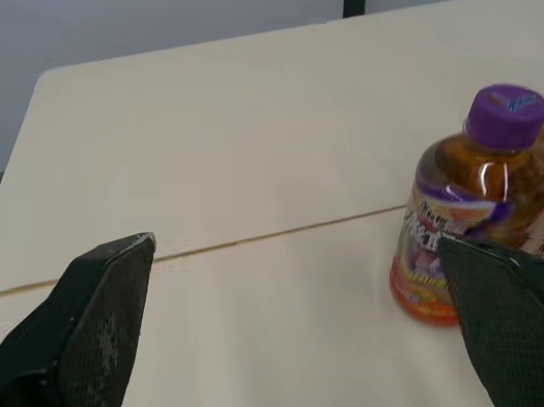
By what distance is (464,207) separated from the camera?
193mm

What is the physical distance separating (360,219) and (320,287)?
76 millimetres

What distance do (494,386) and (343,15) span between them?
82.1 centimetres

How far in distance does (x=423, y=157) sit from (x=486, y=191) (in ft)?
0.124

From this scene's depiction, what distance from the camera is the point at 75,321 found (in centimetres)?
5.9

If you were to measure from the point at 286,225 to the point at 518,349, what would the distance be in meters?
0.272

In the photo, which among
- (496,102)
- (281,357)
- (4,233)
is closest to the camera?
(496,102)

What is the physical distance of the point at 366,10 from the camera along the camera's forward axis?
0.824 m

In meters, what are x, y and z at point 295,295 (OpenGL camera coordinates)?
(0.017, -0.066, -0.294)

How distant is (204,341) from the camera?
27.1cm

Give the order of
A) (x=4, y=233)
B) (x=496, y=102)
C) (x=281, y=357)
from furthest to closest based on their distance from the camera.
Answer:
(x=4, y=233)
(x=281, y=357)
(x=496, y=102)

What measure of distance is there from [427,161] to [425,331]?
124mm

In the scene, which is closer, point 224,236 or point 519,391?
point 519,391

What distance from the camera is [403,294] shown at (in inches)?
10.42

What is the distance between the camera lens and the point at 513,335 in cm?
7.3

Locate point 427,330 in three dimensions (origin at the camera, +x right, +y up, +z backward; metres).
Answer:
(0.102, -0.084, -0.270)

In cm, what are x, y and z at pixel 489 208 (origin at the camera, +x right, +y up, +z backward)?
(10.0, -0.2, -18.9)

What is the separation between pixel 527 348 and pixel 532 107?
13.9 cm

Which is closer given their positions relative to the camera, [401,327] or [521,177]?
[521,177]

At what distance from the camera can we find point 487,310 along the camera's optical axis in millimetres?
81

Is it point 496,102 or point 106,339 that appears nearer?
point 106,339

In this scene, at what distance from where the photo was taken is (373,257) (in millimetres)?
314

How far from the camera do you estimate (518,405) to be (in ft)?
0.236
